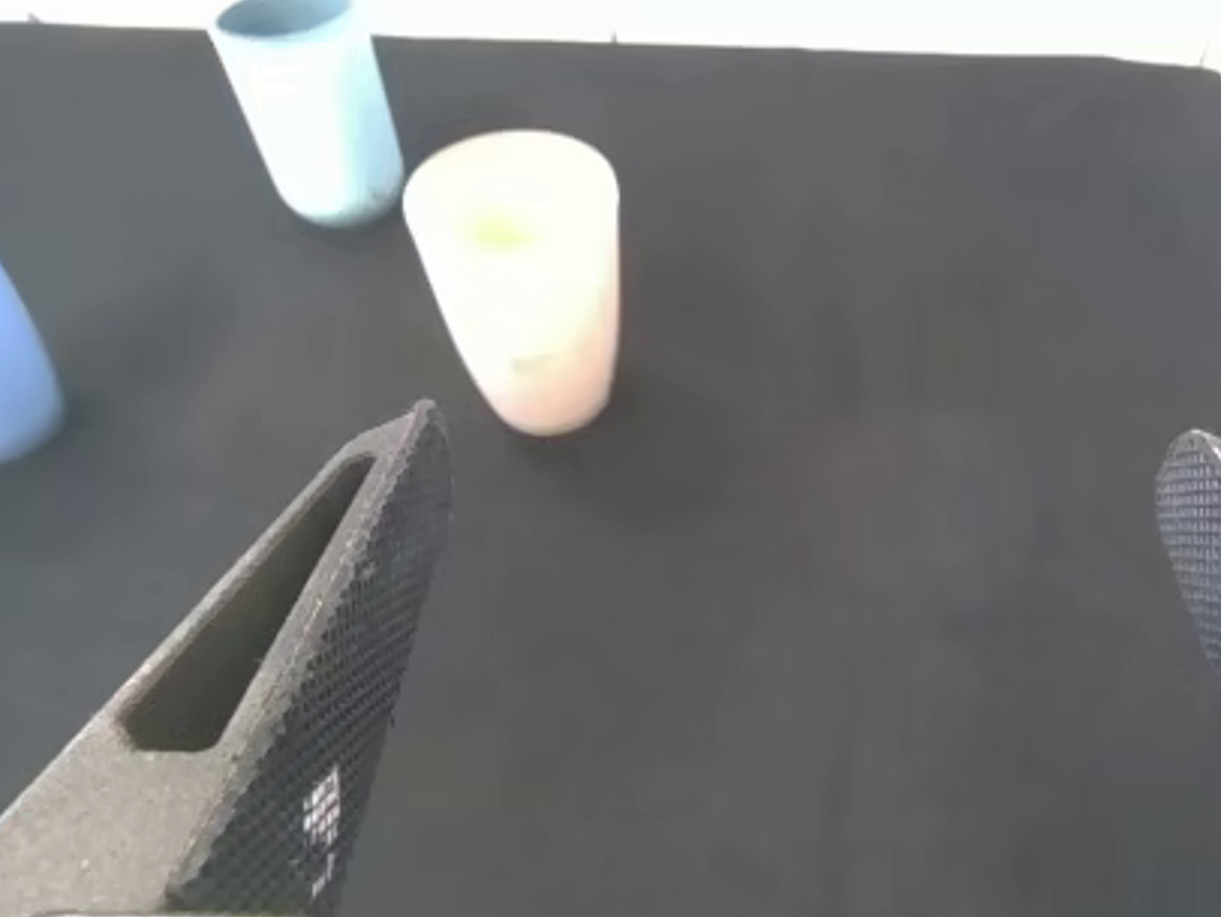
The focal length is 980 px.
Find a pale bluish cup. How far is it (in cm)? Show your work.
Pixel: (278, 82)
Endpoints: (254, 132), (381, 78)
Size in the image = sqrt((381 - 254)^2 + (132 - 78)^2) = 138 px
Physical size ≈ 6.8 cm
Depth = focal length * physical size / size in the image = 980 * 6.8 / 138 = 48.3 cm
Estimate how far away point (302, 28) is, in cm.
49.4
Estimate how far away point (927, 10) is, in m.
0.644
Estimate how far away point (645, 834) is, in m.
0.316
